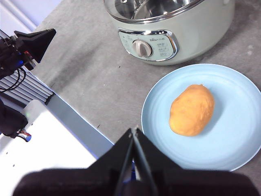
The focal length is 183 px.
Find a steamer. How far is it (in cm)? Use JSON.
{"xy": [195, 29], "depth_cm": 30.8}
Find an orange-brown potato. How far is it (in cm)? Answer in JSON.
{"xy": [192, 109], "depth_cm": 28.2}
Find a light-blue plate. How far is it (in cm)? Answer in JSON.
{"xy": [240, 135], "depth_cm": 29.1}
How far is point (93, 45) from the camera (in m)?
0.547
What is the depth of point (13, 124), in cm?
45.9
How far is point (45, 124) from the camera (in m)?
0.468
